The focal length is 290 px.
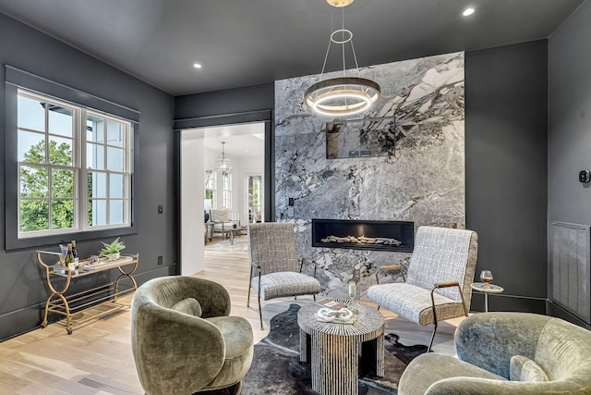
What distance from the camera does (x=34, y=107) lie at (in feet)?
9.91

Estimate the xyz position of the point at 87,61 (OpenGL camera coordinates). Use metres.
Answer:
(-2.48, 1.62, -3.45)

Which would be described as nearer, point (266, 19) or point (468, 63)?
point (266, 19)

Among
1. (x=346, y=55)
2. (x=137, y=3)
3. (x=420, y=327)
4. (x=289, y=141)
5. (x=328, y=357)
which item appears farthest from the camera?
(x=289, y=141)

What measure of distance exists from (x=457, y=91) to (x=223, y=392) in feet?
12.4

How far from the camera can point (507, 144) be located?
327cm

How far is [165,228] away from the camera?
4.61 meters

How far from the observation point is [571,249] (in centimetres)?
272

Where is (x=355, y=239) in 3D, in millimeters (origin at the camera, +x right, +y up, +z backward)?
(794, -554, -3857)

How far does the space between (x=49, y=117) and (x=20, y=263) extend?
1.54 metres

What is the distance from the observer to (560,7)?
262 cm

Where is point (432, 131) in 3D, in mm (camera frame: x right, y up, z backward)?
(1658, 793, -3498)

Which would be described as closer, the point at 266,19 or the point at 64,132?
the point at 266,19

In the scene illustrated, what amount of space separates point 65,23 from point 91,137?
1266mm

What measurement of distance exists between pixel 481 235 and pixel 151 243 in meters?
4.44

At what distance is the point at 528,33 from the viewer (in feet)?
9.93

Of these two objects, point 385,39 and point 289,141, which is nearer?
point 385,39

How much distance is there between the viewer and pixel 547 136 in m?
3.15

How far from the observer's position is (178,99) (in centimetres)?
479

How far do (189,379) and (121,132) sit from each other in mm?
3622

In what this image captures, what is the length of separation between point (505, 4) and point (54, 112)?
15.2ft

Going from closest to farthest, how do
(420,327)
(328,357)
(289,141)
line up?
1. (328,357)
2. (420,327)
3. (289,141)

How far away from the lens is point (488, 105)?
131 inches
